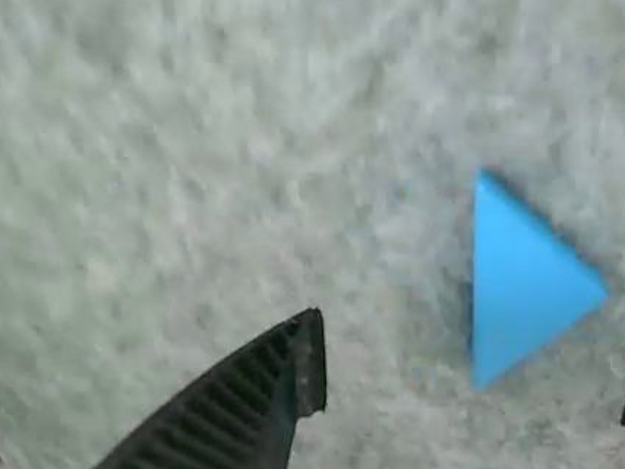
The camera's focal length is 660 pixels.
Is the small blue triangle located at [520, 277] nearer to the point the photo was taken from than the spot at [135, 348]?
yep
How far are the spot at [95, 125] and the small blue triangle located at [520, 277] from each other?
9 centimeters
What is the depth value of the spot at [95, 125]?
14 centimeters
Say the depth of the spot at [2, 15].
13 centimeters
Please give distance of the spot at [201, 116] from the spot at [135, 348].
6 centimeters
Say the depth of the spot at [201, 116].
13 centimeters
